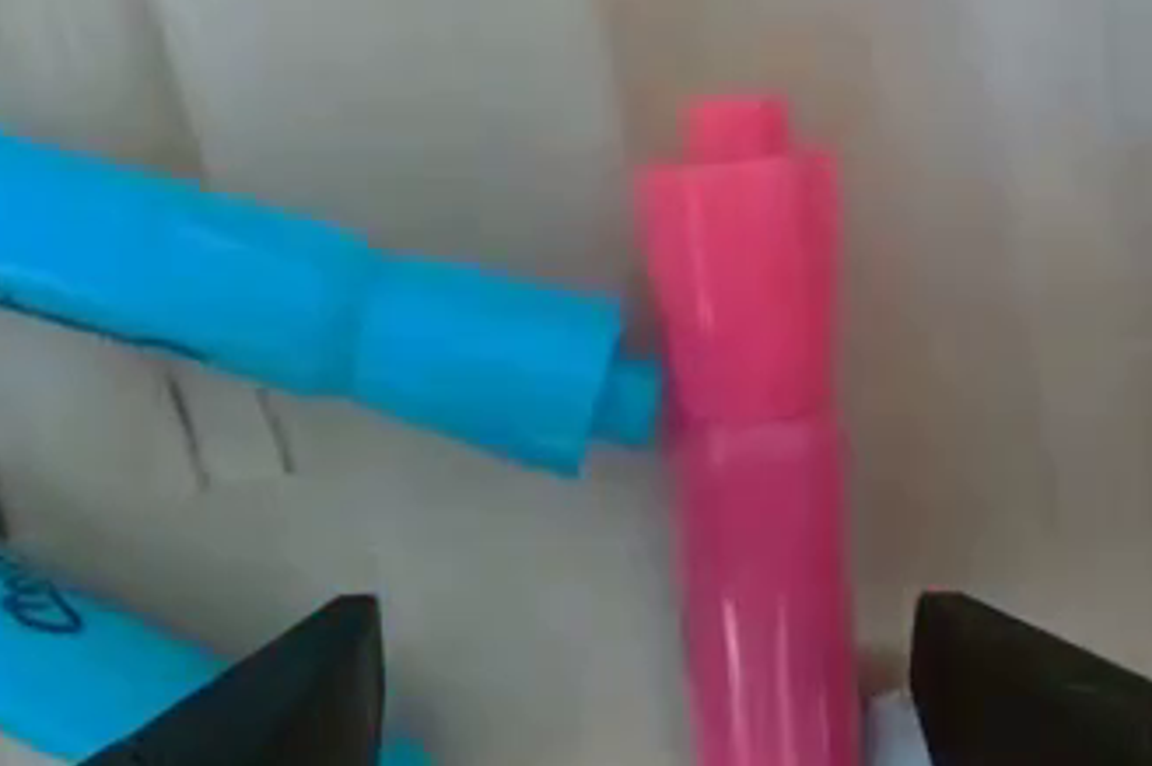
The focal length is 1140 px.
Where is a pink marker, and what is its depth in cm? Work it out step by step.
Pixel: (765, 501)
Opposite edges: (686, 584), (846, 576)
Size in pixels = sqrt((846 - 686)^2 + (584 - 576)^2) = 160 px
Actual size ≈ 1.6 cm
Depth = focal length * actual size / size in pixels = 1140 * 1.6 / 160 = 11.4 cm
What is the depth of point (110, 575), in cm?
13.3
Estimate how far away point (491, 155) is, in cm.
11.6
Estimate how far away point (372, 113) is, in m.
0.116
